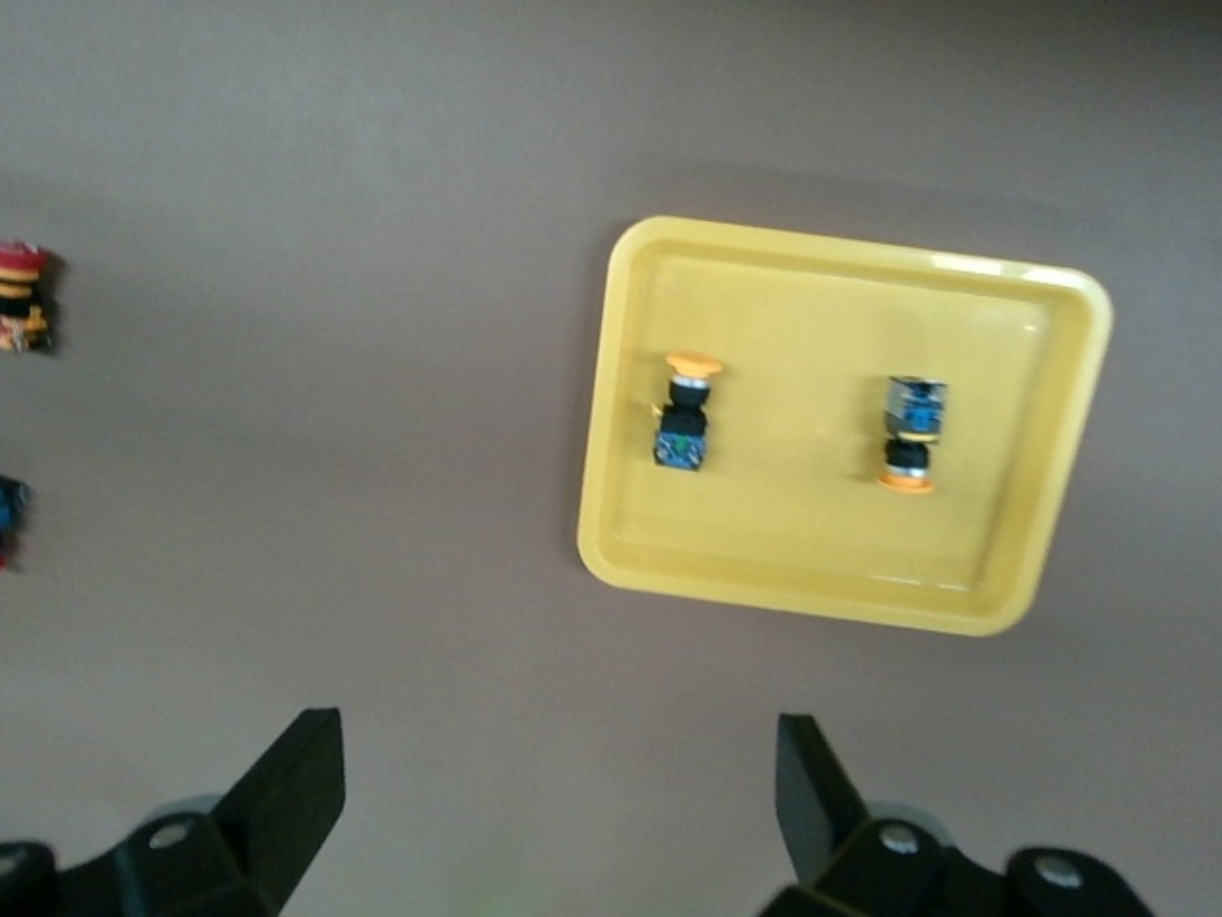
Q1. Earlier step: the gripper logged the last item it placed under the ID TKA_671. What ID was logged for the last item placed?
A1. The last item placed was logged as TKA_671.

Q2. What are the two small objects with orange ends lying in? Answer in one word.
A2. Tray

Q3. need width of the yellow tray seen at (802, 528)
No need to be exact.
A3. roughly 34 centimetres

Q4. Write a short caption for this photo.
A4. Small toy-like objects and a yellow tray

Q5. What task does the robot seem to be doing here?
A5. Sorting small objects

